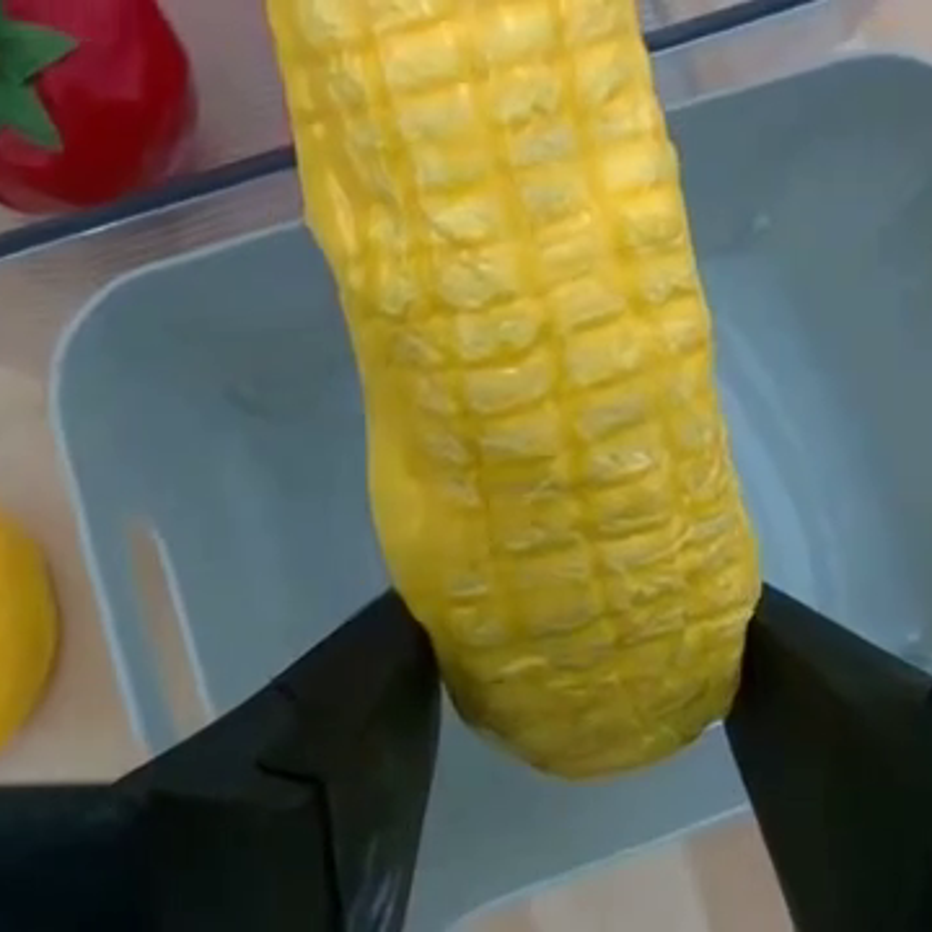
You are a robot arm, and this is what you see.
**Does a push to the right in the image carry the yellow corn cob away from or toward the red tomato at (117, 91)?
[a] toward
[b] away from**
b

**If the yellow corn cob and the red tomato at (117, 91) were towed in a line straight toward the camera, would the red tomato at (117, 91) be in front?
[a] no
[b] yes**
a

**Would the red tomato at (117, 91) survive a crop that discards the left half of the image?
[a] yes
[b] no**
b

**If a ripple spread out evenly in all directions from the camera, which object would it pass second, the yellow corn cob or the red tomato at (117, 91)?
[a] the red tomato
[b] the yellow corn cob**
a

